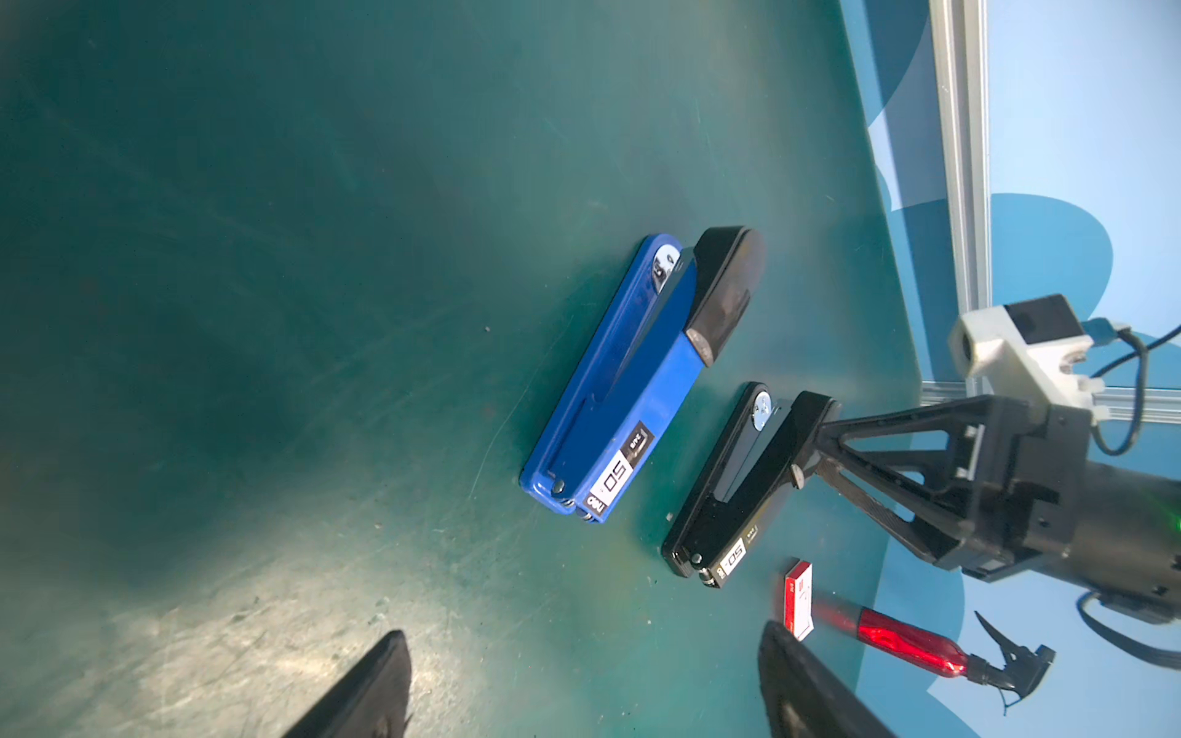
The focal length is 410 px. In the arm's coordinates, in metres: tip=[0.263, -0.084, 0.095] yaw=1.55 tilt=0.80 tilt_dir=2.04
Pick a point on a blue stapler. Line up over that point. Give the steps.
Blue stapler: pixel (683, 298)
Going straight down, the gripper lands at: (426, 520)
Gap right in the image: about 0.099 m
Gap up in the image: about 0.079 m
Image right, in the arm's axes = (cos(yaw), sin(yaw)) = (cos(1.55), sin(1.55)) = (0.021, 1.000)
Image up, in the arm's axes = (-sin(yaw), cos(yaw)) = (-1.000, 0.021)
Move = gap right * image right + gap up * image up = 0.099 * (0.021, 1.000) + 0.079 * (-1.000, 0.021) = (-0.077, 0.101) m
Target = tip + move = (0.263, -0.084) + (-0.077, 0.101) = (0.186, 0.017) m
Length of the move = sqrt((-0.077)^2 + 0.101^2) = 0.127 m
Already lined up (within 0.02 m)? 0.127 >= 0.02, so no
